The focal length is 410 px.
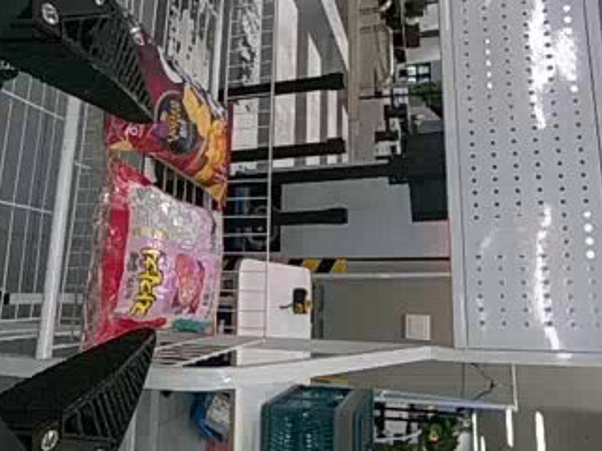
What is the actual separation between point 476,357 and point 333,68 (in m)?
5.749

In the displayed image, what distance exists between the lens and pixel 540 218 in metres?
0.481

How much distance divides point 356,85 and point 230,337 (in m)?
6.515

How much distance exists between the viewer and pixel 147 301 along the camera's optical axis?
0.398 meters

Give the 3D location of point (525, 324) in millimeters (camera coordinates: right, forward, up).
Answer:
(265, 470, -117)

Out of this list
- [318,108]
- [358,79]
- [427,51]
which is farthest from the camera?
[427,51]

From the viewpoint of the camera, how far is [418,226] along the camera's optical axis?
210.3cm

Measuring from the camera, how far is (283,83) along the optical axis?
1872 millimetres

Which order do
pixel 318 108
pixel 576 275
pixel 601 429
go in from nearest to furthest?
1. pixel 576 275
2. pixel 601 429
3. pixel 318 108

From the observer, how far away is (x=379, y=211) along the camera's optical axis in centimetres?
216.8

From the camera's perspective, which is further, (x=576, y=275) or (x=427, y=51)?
(x=427, y=51)

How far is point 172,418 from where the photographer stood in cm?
196.9

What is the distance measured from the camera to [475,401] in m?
1.662

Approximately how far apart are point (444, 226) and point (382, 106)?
24.173 ft

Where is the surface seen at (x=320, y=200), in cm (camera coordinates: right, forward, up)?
(11.1, 225.4, 14.1)

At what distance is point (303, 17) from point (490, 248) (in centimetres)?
448.7

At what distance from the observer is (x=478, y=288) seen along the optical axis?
1.598ft

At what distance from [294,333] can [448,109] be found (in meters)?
0.936

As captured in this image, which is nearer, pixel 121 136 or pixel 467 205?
pixel 121 136

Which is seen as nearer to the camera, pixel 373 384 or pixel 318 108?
pixel 373 384

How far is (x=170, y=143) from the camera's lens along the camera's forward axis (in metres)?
0.435

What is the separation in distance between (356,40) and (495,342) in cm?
683.0

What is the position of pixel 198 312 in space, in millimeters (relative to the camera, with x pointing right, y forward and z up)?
(-120, 485, -103)
